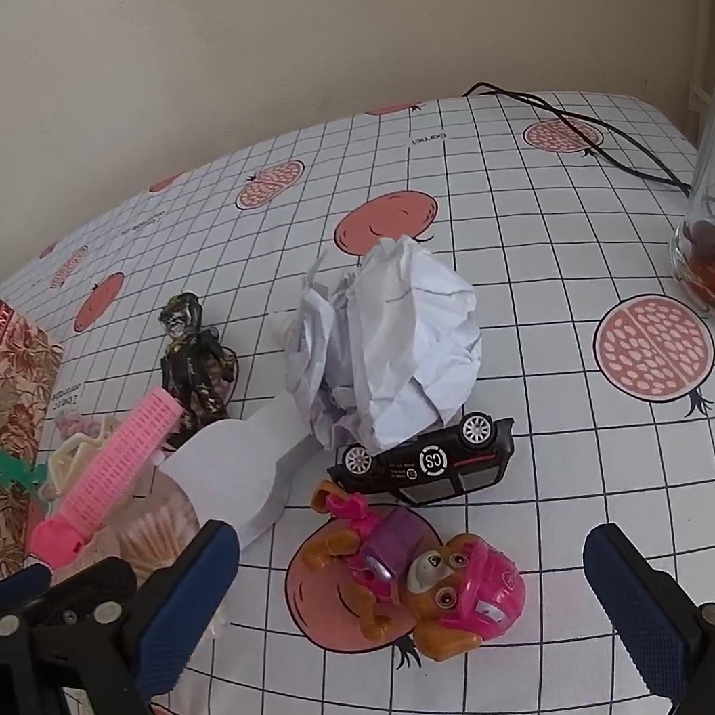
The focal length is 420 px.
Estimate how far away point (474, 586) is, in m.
0.119
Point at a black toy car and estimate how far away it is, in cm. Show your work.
Pixel: (462, 458)
Edges: (341, 487), (512, 441)
Apparent span = sqrt((512 - 341)^2 + (487 - 441)^2) = 177 px
Real span: about 6.5 cm
Depth = focal length * real span / apparent span = 420 * 6.5 / 177 = 15.4 cm
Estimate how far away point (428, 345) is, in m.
0.125
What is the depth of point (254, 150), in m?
0.369
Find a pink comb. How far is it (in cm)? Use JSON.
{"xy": [93, 483], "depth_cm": 14.8}
